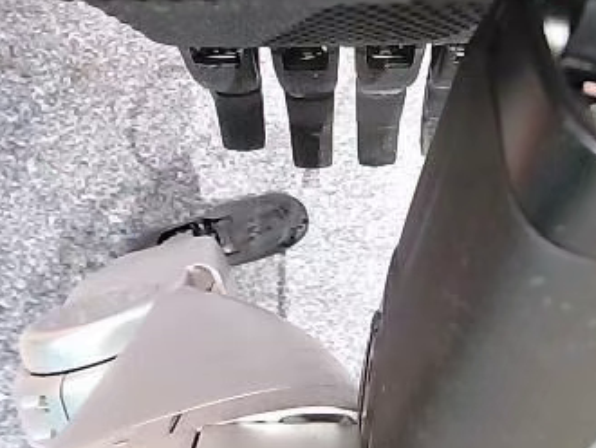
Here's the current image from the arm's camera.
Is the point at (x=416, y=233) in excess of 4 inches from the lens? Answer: no
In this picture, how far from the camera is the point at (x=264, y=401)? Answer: 15.2 centimetres
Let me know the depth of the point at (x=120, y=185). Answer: 56.5 centimetres
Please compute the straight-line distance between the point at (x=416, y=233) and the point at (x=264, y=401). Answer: 9.9 centimetres
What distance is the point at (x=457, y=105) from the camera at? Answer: 6.0 centimetres
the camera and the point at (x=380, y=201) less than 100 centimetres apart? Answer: yes
